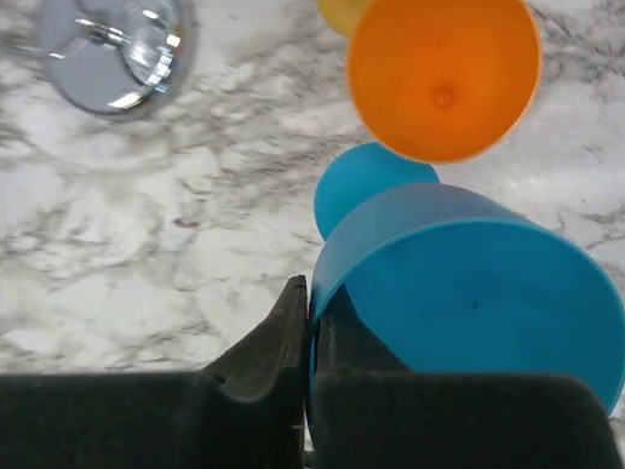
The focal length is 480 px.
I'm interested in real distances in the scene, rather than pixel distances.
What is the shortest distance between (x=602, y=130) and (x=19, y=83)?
50.8 cm

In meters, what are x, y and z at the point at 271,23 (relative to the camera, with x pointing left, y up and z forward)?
(0.033, 0.171, 0.383)

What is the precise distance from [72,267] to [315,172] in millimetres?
262

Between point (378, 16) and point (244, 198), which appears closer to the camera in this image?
point (378, 16)

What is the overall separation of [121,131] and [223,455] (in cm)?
43.8

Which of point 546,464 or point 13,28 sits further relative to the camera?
point 13,28

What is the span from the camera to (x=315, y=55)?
14.83 inches

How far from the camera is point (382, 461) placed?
30 millimetres

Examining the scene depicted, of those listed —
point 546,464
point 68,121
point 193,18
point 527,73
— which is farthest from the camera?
point 68,121

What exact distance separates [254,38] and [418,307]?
30.1cm

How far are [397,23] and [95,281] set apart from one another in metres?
0.380

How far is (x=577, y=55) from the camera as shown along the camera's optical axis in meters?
0.324

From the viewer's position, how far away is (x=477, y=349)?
0.162m

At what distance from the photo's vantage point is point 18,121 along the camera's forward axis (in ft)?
1.525

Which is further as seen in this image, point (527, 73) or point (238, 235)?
point (238, 235)

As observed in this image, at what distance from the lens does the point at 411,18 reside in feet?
0.720

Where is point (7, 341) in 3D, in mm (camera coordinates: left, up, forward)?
(315, -110, 508)

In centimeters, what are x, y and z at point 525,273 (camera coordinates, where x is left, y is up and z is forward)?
(-6.9, -1.3, 14.9)

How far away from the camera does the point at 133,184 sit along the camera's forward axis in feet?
1.443

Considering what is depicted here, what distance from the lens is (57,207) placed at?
1.531 feet

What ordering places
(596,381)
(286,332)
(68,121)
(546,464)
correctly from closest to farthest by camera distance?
1. (546,464)
2. (286,332)
3. (596,381)
4. (68,121)

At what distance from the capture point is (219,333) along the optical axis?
438 mm

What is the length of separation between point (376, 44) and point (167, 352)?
352 millimetres
